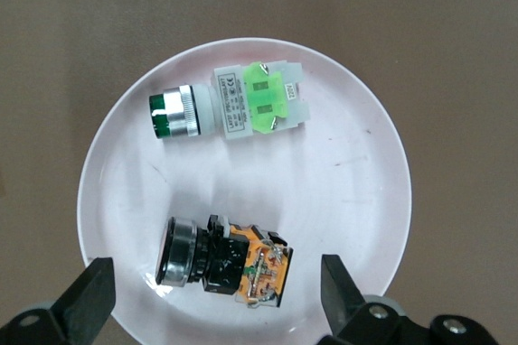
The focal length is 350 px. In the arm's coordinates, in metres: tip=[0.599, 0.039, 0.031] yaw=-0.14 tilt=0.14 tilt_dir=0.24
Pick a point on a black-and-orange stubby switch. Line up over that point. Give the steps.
Black-and-orange stubby switch: pixel (225, 262)
Where the gripper would land: (217, 254)
Gap right in the picture ≈ 0.004 m
Gap up in the picture ≈ -0.005 m
Picture right, in the arm's axes = (cos(yaw), sin(yaw)) = (cos(-0.14), sin(-0.14)) = (0.990, -0.140)
Picture up, in the arm's axes = (-sin(yaw), cos(yaw)) = (0.140, 0.990)
Move = gap right × picture right + gap up × picture up = 0.004 × (0.990, -0.140) + (-0.005) × (0.140, 0.990) = (0.003, -0.006) m
New position = tip + move = (0.599, 0.039) + (0.003, -0.006) = (0.602, 0.033) m
Length of the move = √(0.003² + (-0.006)²) = 0.007 m
Lined up already (within 0.02 m)? 0.007 < 0.02, so yes
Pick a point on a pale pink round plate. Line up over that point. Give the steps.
Pale pink round plate: pixel (374, 146)
Where the gripper would land: (217, 254)
Gap right in the picture ≈ 0.098 m
Gap up in the picture ≈ 0.050 m
Picture right, in the arm's axes = (cos(yaw), sin(yaw)) = (cos(-0.14), sin(-0.14)) = (0.990, -0.140)
Picture up, in the arm's axes = (-sin(yaw), cos(yaw)) = (0.140, 0.990)
Move = gap right × picture right + gap up × picture up = 0.098 × (0.990, -0.140) + 0.050 × (0.140, 0.990) = (0.104, 0.036) m
New position = tip + move = (0.599, 0.039) + (0.104, 0.036) = (0.703, 0.075) m
Length of the move = √(0.104² + 0.036²) = 0.110 m
Lined up already (within 0.02 m)? 0.110 ≥ 0.02, so no
